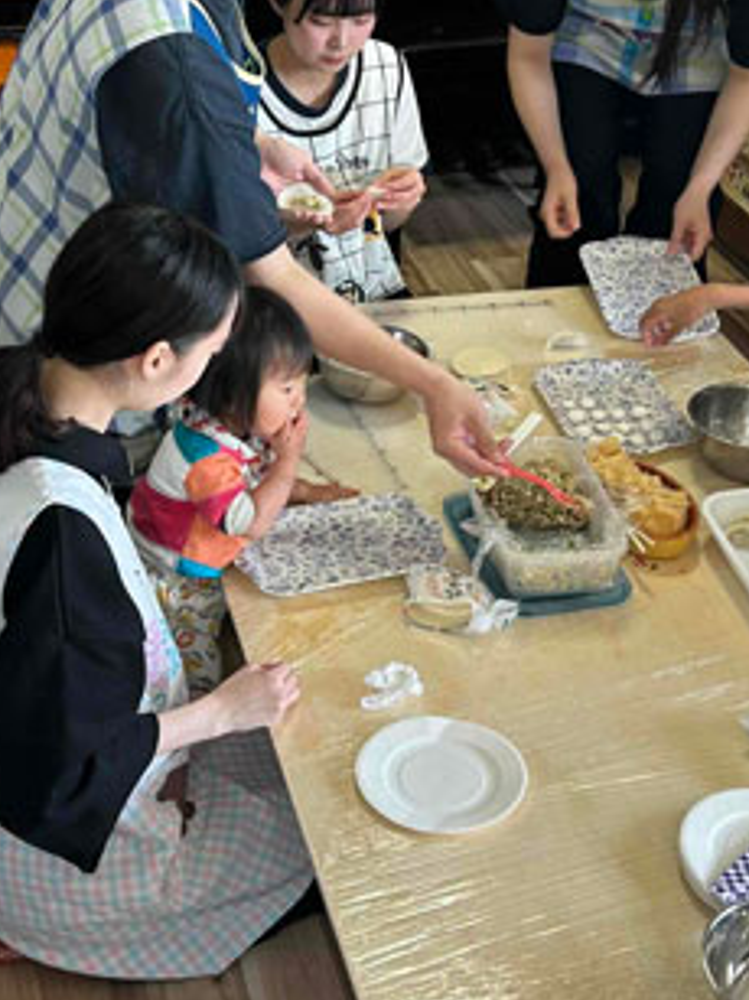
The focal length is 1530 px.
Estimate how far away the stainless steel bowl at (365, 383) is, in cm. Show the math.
Edge pixels: (331, 394), (427, 345)
Actual size ≈ 14.6 cm
Size in pixels = sqrt((427 - 331)^2 + (394 - 345)^2) = 108 px
Distance from the camera = focal length * actual size / size in pixels = 1530 * 14.6 / 108 = 206.8 cm
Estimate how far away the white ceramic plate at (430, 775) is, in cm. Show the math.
Edge pixels: (353, 775), (529, 775)
Actual size ≈ 17.3 cm
Size in pixels = 529 - 353 = 176 px
Distance from the camera = focal length * actual size / size in pixels = 1530 * 17.3 / 176 = 150.4 cm
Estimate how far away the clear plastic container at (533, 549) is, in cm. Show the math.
Edge pixels: (551, 437), (551, 597)
Actual size ≈ 18.0 cm
Size in pixels = 597 - 437 = 160 px
Distance from the camera = focal length * actual size / size in pixels = 1530 * 18.0 / 160 = 172.1 cm
